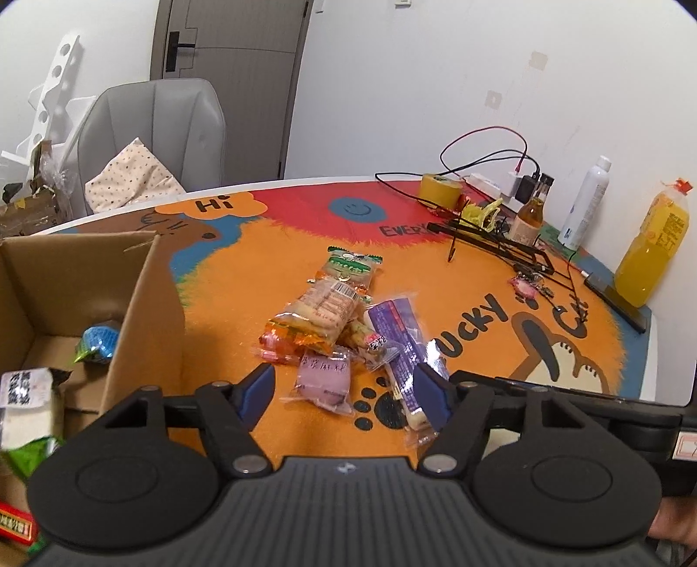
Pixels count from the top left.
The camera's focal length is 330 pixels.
- The spot at pixel (482, 110): less than 2000 mm from camera?
- Yes
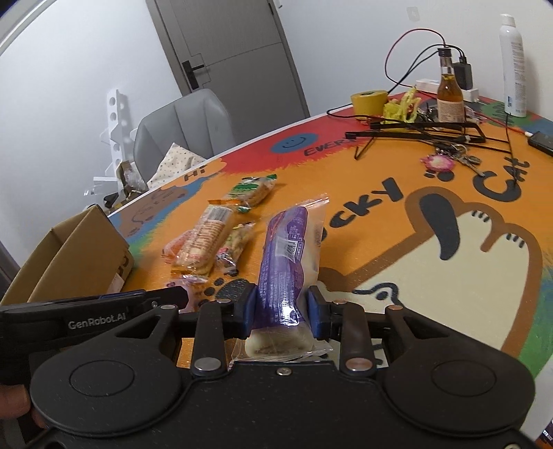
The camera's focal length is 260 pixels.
- The spot at pixel (364, 100): less than 200 mm from camera?
- No
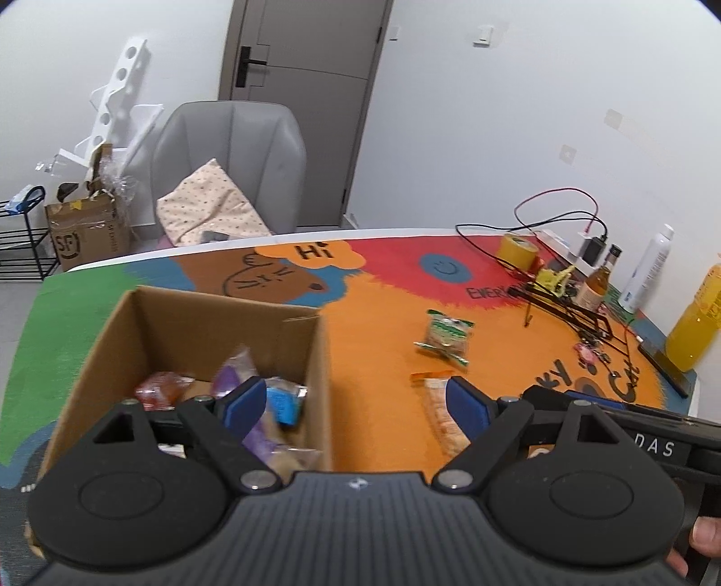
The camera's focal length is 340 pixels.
- The spot at pixel (532, 171): less than 2000 mm from camera?
- Yes
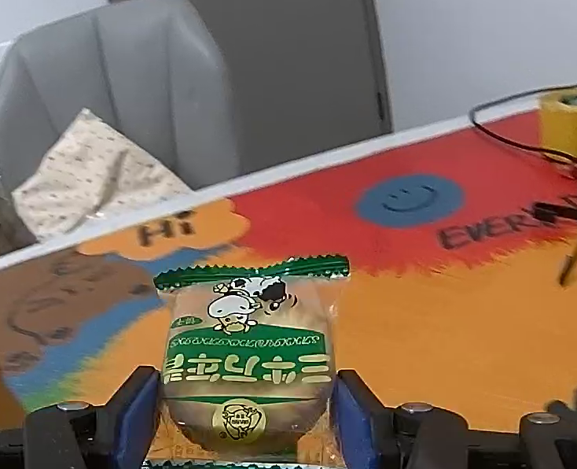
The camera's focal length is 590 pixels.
- The spot at pixel (542, 215): less than 800 mm from camera?
- Yes
